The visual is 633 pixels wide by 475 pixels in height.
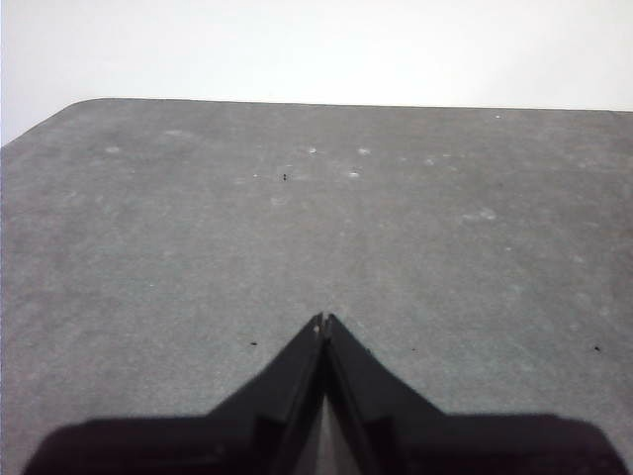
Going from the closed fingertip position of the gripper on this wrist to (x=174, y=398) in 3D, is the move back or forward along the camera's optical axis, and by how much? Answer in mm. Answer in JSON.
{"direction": "forward", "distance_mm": 114}

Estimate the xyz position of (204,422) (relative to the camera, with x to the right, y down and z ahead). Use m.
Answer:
(-0.015, 0.023, 0.057)

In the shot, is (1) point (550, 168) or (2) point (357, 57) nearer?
(1) point (550, 168)

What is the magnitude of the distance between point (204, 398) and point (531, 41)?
680 millimetres

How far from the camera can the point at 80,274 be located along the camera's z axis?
33.4 centimetres

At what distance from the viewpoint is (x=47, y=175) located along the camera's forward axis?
47.1cm

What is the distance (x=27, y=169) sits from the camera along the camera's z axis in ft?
1.580

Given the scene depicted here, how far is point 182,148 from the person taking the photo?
1.778 ft

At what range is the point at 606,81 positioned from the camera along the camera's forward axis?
700mm

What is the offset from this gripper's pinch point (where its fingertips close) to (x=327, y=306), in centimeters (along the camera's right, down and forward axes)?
(0.3, 2.0, 18.0)

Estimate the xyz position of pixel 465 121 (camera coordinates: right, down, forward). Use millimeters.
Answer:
(207, -172, 659)

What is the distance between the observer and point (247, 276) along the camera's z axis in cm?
33.9

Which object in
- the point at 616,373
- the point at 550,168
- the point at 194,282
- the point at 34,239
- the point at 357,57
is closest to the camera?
the point at 616,373

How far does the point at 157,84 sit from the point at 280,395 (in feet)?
2.347

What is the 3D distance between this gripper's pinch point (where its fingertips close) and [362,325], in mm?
170

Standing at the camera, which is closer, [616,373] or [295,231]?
[616,373]

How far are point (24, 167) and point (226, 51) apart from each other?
1.078 ft

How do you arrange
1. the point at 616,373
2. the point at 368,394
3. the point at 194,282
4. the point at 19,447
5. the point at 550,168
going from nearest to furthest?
the point at 368,394
the point at 19,447
the point at 616,373
the point at 194,282
the point at 550,168

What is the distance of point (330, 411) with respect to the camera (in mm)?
123

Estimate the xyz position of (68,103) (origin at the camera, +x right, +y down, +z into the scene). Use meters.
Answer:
(-0.403, -0.214, 0.713)

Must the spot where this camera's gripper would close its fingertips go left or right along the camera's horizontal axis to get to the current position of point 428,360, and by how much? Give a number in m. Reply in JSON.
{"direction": "right", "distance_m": 0.064}

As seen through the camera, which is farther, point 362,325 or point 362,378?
point 362,325

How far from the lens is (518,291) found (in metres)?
0.332

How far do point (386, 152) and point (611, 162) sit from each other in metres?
0.270

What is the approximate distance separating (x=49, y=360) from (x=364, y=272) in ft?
0.701

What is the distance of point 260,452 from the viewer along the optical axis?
58 millimetres

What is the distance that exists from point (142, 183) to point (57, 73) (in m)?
0.373
